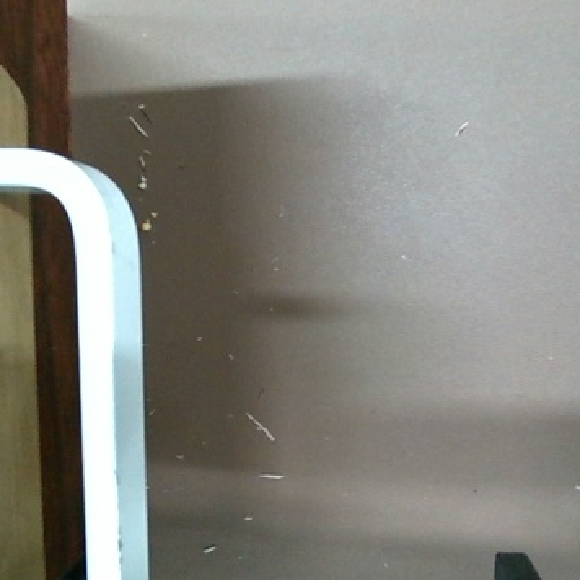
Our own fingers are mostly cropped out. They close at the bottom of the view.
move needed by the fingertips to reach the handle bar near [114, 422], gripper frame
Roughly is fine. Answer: left 34 mm, up 49 mm, back 41 mm
